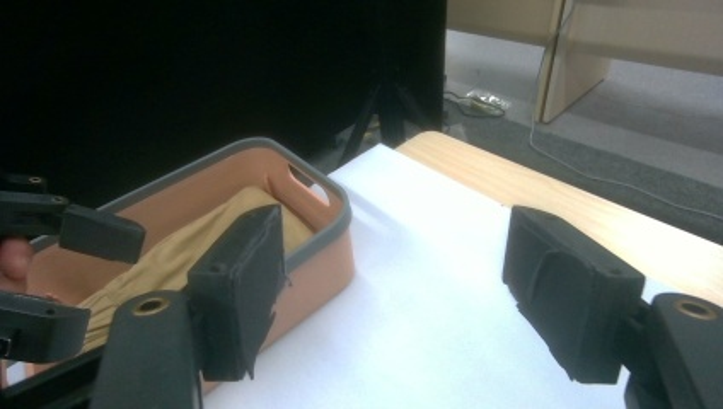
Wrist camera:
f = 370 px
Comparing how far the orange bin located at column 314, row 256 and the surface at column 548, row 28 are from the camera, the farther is the surface at column 548, row 28.
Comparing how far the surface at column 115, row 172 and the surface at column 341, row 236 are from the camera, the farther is the surface at column 115, row 172.
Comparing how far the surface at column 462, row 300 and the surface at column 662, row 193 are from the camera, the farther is the surface at column 662, row 193.
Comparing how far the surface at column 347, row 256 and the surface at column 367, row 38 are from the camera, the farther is the surface at column 367, row 38.
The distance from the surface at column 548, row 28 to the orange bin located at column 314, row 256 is sixty-two inches.
